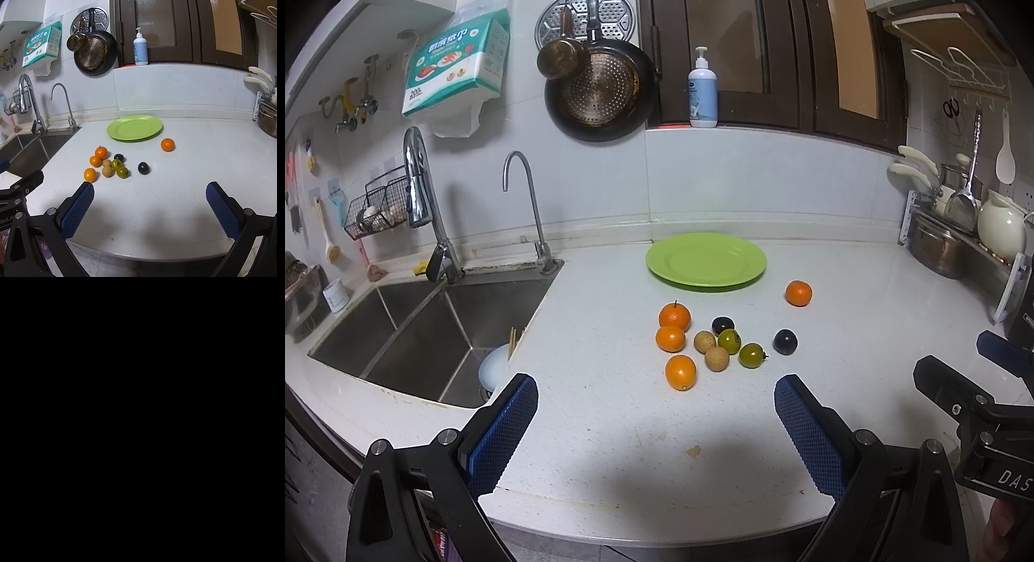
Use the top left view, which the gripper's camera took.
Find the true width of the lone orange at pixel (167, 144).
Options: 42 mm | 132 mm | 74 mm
42 mm
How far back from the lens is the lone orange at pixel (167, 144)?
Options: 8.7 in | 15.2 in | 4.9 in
15.2 in
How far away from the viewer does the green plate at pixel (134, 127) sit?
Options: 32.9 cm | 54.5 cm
54.5 cm
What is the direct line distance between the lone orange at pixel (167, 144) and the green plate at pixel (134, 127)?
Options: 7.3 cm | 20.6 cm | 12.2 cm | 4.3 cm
20.6 cm
